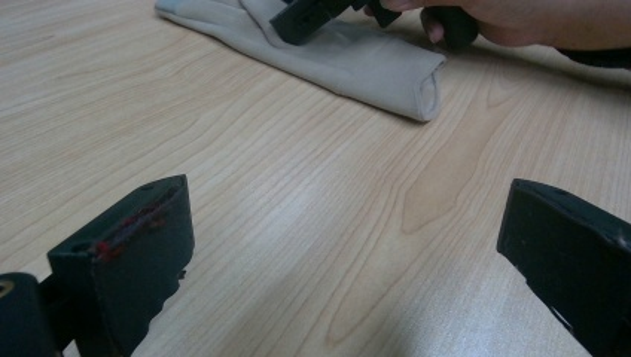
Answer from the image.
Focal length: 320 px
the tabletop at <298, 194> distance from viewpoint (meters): 0.157
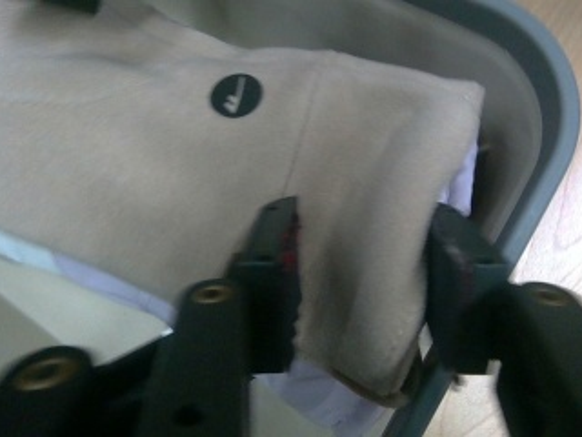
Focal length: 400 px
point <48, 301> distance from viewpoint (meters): 0.206
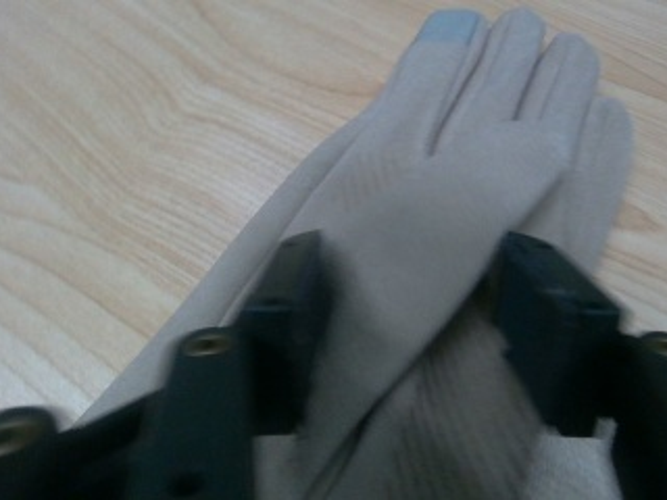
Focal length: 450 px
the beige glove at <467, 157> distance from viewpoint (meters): 0.100
